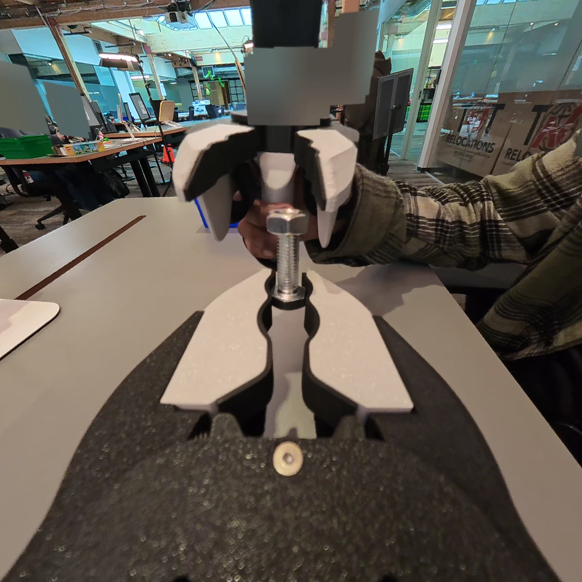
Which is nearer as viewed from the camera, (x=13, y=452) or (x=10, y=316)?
(x=13, y=452)

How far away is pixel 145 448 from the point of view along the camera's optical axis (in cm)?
5.4

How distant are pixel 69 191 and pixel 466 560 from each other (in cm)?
319.5

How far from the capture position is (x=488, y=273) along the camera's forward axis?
41.3cm

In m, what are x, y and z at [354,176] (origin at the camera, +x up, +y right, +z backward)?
(0.104, 0.058, -0.222)

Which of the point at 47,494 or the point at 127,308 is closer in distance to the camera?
the point at 47,494

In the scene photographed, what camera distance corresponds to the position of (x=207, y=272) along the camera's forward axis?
0.380 metres

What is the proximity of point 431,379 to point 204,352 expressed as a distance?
0.069m

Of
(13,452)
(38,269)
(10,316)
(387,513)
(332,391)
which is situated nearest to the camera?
(387,513)

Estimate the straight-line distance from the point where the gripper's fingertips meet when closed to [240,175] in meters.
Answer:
0.075

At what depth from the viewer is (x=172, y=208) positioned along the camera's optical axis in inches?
25.20

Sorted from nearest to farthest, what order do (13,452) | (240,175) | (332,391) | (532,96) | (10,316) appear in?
1. (332,391)
2. (240,175)
3. (13,452)
4. (10,316)
5. (532,96)

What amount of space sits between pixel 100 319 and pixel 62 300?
90mm

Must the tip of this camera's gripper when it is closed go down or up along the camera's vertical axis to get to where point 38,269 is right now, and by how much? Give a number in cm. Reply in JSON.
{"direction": "up", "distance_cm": 2.6}

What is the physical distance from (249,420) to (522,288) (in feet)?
1.085

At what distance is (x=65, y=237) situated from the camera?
51.7 centimetres

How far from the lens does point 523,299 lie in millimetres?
284

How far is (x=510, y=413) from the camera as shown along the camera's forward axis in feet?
0.634

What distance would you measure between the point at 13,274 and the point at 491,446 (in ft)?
2.158

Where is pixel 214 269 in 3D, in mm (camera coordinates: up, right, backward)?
(33, -121, -387)

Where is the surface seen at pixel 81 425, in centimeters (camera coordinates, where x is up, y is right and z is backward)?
(-11.1, -17.3, -20.1)

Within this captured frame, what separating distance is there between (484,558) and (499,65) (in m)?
4.411

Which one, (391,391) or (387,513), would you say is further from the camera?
(391,391)

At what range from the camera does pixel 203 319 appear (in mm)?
90

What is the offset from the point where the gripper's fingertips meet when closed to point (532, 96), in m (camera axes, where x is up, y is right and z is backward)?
(1.778, 2.218, -2.098)

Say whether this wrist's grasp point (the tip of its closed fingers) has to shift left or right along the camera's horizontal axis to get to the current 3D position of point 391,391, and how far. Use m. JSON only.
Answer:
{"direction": "right", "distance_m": 0.029}

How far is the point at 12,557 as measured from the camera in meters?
0.142
